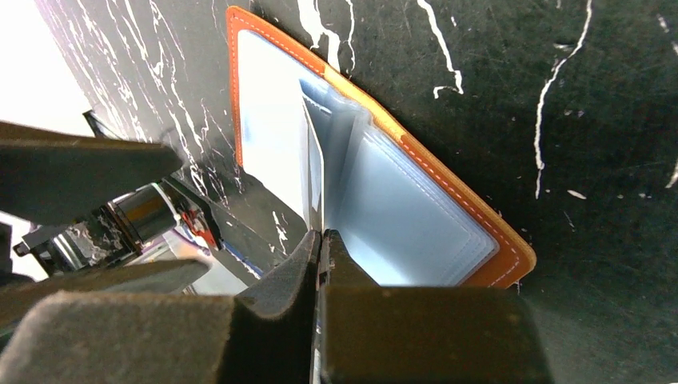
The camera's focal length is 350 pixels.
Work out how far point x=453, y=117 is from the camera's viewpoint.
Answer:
11.0 centimetres.
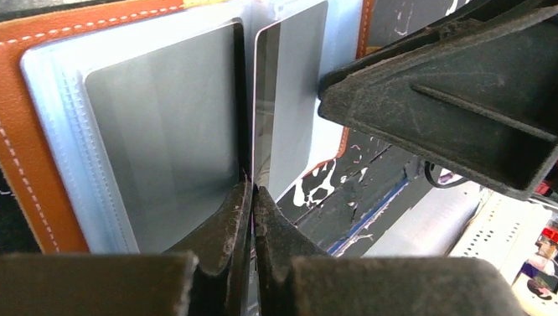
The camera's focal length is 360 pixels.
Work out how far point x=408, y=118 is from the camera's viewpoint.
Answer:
13.9 centimetres.
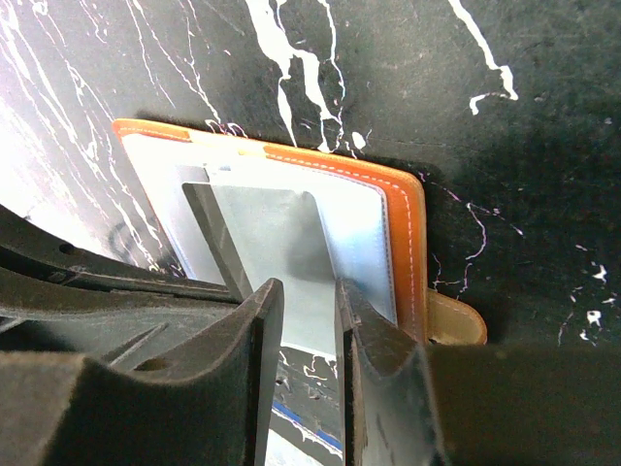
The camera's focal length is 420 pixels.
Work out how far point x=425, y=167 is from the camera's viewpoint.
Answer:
10.5 centimetres.
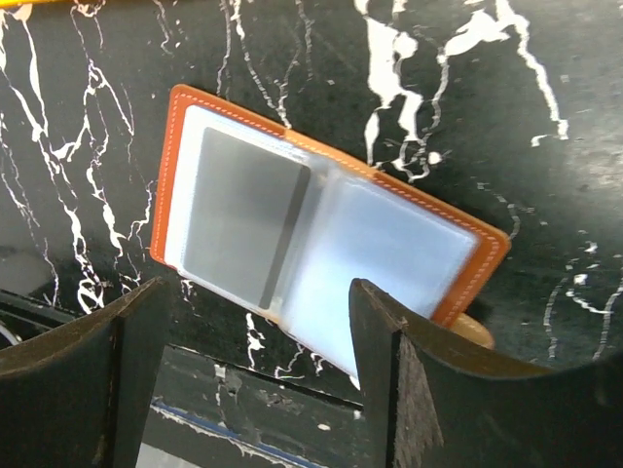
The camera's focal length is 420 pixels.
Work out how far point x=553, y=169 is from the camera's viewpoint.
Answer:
15.8 centimetres.
